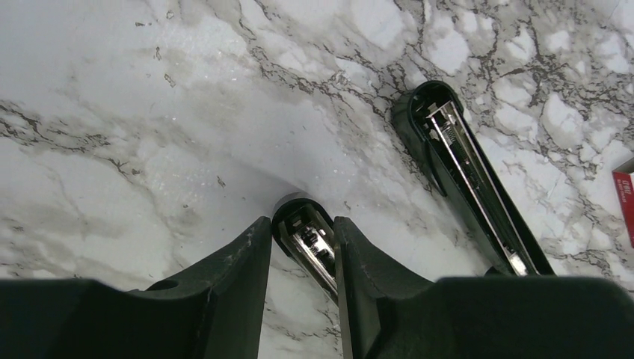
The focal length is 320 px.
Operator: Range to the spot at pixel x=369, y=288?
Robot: The spot at pixel x=369, y=288 has a depth from the camera of 3 inches.
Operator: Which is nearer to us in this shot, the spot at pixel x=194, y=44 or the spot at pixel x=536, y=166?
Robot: When the spot at pixel x=194, y=44 and the spot at pixel x=536, y=166 are compared by distance to the camera, the closer is the spot at pixel x=194, y=44.
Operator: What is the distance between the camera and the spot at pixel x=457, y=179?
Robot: The spot at pixel x=457, y=179 appears at a camera distance of 7 inches.
